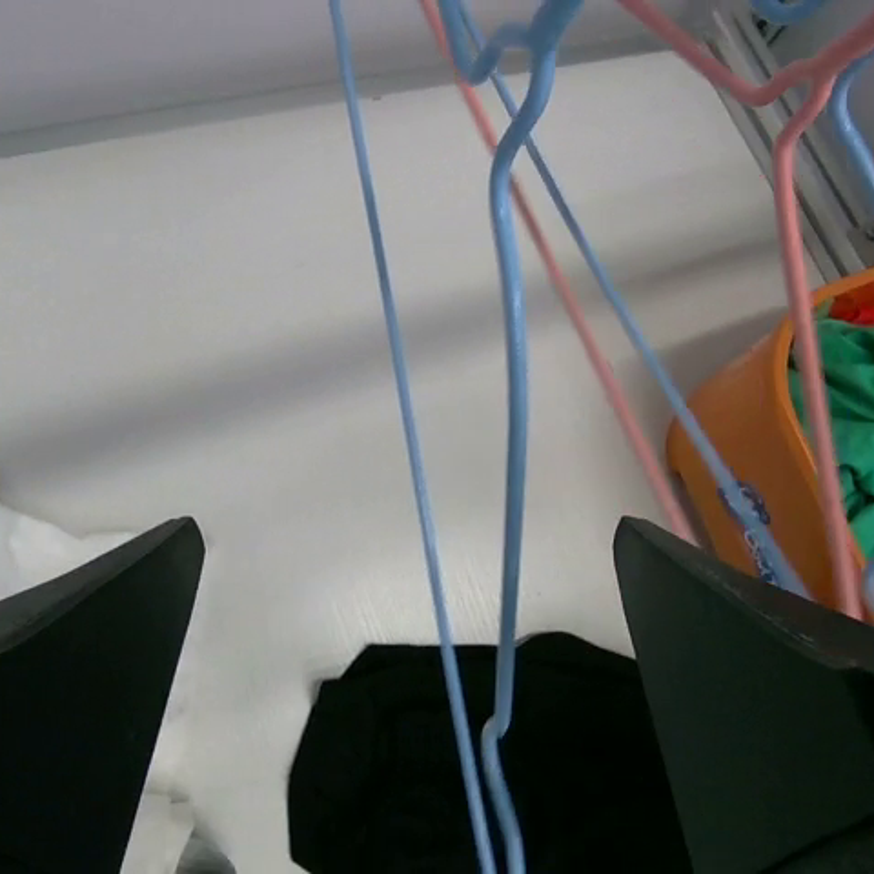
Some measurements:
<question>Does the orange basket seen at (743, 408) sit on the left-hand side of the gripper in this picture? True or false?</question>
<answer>False.</answer>
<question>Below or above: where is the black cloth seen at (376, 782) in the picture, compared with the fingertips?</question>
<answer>Below.</answer>
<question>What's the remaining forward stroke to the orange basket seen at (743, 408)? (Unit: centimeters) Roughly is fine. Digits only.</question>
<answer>24</answer>
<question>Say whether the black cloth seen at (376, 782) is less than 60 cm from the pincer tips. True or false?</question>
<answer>True.</answer>
